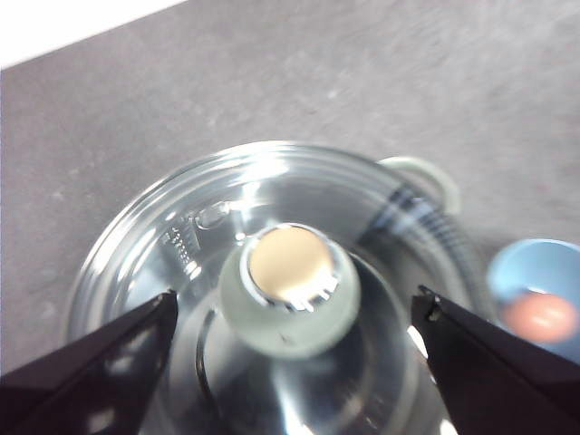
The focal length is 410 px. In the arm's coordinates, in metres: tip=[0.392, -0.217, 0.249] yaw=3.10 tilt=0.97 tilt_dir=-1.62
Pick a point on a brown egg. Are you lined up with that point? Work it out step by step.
Brown egg: pixel (542, 317)
Where the gripper would land if it went straight down: (293, 419)
Gap right in the picture: about 0.205 m
Gap up in the picture: about 0.076 m
Picture right, in the arm's axes = (cos(yaw), sin(yaw)) = (cos(3.10), sin(3.10)) = (-0.999, 0.042)
Picture up, in the arm's axes = (-sin(yaw), cos(yaw)) = (-0.042, -0.999)
Move = gap right * picture right + gap up * picture up = 0.205 * (-0.999, 0.042) + 0.076 * (-0.042, -0.999) = (-0.208, -0.067) m
Target = tip + move = (0.392, -0.217) + (-0.208, -0.067) = (0.184, -0.284) m
Length of the move = sqrt((-0.208)^2 + (-0.067)^2) = 0.219 m
Lined up (within 0.02 m)? 0.219 >= 0.02, so no
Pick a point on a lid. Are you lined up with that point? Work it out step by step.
Lid: pixel (369, 233)
Where the gripper would land if it went straight down: (293, 419)
Gap right in the picture: about 0.055 m
Gap up in the picture: about 0.113 m
Picture right, in the arm's axes = (cos(yaw), sin(yaw)) = (cos(3.10), sin(3.10)) = (-0.999, 0.042)
Picture up, in the arm's axes = (-sin(yaw), cos(yaw)) = (-0.042, -0.999)
Move = gap right * picture right + gap up * picture up = 0.055 * (-0.999, 0.042) + 0.113 * (-0.042, -0.999) = (-0.060, -0.111) m
Target = tip + move = (0.392, -0.217) + (-0.060, -0.111) = (0.332, -0.328) m
Length of the move = sqrt((-0.060)^2 + (-0.111)^2) = 0.126 m
Lined up (within 0.02 m)? 0.126 >= 0.02, so no
